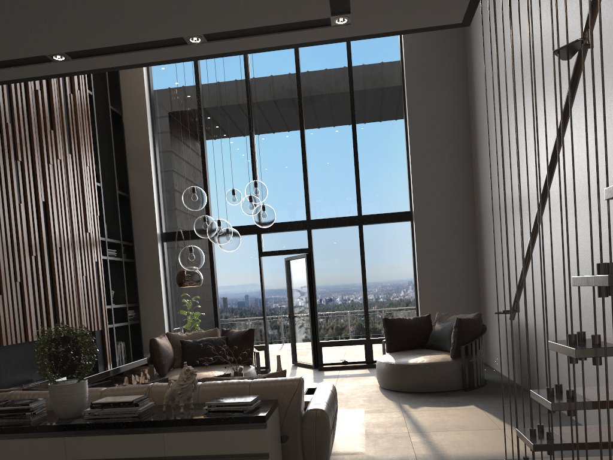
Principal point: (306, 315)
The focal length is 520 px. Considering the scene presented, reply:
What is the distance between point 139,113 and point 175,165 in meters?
1.00

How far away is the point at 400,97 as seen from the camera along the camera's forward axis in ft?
28.1

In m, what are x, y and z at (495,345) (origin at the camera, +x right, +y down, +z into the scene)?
(2.72, 0.44, 7.52)

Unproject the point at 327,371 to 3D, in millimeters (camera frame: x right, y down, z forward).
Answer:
(341, 918, 8640)

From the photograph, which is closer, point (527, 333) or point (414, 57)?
point (527, 333)

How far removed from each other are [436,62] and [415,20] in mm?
6317

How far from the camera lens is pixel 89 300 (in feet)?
23.1

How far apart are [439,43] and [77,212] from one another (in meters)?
6.00

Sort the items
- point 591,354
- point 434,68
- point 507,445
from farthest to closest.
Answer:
point 434,68, point 507,445, point 591,354

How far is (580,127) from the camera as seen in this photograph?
13.8 ft

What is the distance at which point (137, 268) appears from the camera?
29.3 ft

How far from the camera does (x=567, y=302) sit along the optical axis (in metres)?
4.74

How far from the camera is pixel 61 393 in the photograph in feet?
9.88

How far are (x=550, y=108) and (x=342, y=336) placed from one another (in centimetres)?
493

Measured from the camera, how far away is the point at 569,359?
5.65 ft

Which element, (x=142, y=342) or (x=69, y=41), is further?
(x=142, y=342)

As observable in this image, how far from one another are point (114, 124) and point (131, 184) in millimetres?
1030

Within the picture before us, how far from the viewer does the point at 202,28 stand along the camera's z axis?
2540 millimetres

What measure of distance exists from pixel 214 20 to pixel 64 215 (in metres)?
4.86

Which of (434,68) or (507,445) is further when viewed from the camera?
(434,68)

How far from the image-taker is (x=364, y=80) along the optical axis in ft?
28.3

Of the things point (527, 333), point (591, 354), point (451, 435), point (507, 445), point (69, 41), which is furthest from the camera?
point (451, 435)

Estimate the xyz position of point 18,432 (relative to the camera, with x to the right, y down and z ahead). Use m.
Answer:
(-1.62, 0.66, 2.95)
